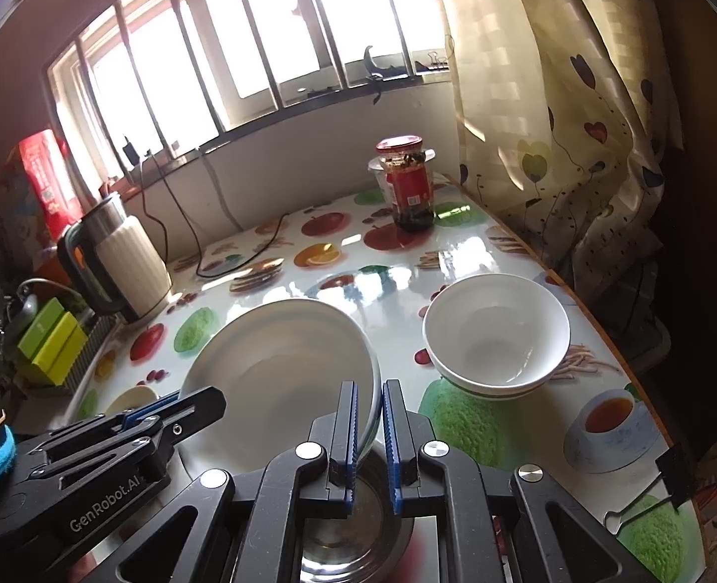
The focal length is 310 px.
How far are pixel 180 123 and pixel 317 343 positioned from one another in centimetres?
67.0

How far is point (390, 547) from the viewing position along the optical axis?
0.130 metres

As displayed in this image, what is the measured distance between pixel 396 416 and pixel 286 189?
0.626 metres

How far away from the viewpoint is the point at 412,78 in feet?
1.696

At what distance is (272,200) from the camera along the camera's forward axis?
2.123 ft

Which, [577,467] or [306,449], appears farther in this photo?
[577,467]

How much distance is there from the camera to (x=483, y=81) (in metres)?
0.404

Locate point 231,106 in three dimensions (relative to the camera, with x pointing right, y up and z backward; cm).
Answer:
(-29.4, 43.0, -57.1)

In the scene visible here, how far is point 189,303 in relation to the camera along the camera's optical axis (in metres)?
0.471

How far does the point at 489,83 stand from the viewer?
0.395m

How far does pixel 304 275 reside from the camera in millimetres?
430

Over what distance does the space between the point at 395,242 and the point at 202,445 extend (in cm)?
36.6

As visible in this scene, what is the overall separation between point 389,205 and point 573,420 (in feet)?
1.512

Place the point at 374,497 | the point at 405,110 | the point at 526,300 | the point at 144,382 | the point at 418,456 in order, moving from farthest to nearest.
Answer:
the point at 405,110 → the point at 144,382 → the point at 526,300 → the point at 374,497 → the point at 418,456

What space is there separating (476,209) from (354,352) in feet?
1.301

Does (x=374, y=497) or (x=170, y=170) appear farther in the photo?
(x=170, y=170)

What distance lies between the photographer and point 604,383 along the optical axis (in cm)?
18.7

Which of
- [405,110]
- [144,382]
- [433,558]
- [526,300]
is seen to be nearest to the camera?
[433,558]

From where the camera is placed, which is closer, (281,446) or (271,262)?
(281,446)

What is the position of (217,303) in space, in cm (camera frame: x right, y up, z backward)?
(-22.1, -1.7, -44.3)

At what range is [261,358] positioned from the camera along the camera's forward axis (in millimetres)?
168

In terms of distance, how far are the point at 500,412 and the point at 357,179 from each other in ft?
1.829

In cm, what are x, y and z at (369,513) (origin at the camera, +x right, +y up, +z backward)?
(0.7, -15.3, -17.0)
